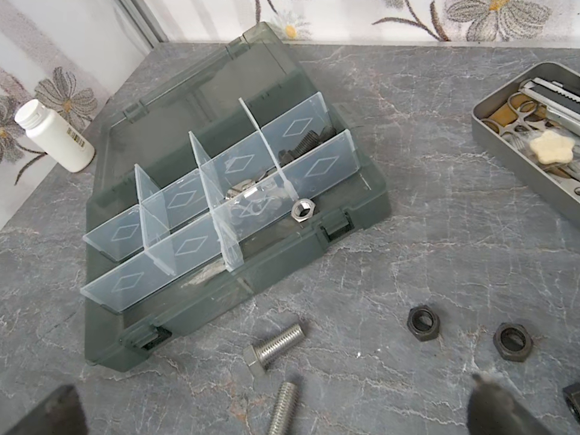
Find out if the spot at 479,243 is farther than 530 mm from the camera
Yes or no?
no
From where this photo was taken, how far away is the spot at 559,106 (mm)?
Close to 343 mm.
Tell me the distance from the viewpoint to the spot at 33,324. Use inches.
Its depth is about 18.7 in.
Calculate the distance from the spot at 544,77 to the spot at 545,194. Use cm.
Straight line: 11.4 cm.
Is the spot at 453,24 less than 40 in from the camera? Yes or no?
yes
